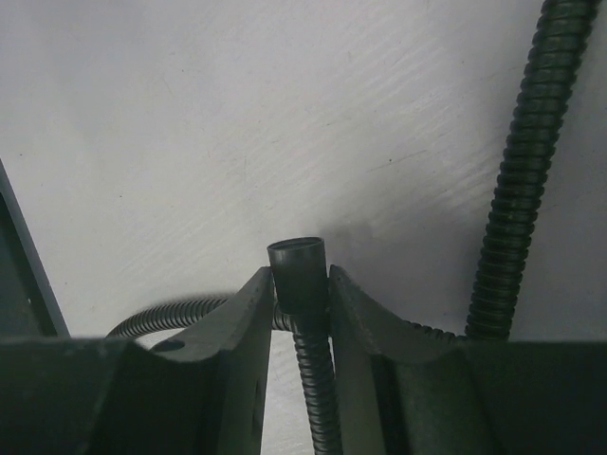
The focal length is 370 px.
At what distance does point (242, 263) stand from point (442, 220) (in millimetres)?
97

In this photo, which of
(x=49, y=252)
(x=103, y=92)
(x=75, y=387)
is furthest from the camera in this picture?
(x=49, y=252)

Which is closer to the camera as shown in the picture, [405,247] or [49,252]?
[405,247]

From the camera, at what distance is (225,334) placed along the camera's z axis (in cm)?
8.3

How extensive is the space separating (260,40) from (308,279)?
108 millimetres

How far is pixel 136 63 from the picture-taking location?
0.205 m

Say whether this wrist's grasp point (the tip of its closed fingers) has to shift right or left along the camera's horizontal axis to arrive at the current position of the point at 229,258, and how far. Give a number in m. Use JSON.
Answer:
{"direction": "left", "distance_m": 0.036}

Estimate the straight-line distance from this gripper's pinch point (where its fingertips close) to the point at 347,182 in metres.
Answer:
0.042

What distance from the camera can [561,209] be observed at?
11.5cm

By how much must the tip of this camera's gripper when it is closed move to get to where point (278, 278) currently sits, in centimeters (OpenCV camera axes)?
(-0.8, -0.1, -1.4)

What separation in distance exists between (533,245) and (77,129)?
0.264m

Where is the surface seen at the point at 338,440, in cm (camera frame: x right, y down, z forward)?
(1.3, 8.3, 14.6)

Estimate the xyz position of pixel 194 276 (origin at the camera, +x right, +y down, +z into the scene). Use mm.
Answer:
(-60, 24, 202)

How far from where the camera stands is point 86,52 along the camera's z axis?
226 mm

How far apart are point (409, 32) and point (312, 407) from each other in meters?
0.145

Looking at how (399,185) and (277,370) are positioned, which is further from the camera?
(277,370)

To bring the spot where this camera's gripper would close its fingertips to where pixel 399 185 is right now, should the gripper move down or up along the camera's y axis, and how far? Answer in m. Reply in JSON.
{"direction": "up", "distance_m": 0.035}

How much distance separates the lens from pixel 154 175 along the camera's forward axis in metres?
0.208

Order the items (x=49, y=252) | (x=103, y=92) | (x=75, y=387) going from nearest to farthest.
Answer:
(x=75, y=387) → (x=103, y=92) → (x=49, y=252)

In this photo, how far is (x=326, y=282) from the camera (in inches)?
5.49

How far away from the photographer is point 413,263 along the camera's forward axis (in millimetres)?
141

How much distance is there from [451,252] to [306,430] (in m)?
0.113

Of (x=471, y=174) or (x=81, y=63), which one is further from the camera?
(x=81, y=63)

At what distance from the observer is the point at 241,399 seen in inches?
2.84

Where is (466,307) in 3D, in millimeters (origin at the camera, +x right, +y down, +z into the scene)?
(59, 27, 134)

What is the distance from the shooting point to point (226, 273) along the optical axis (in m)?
0.190

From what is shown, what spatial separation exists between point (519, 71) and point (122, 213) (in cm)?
21.5
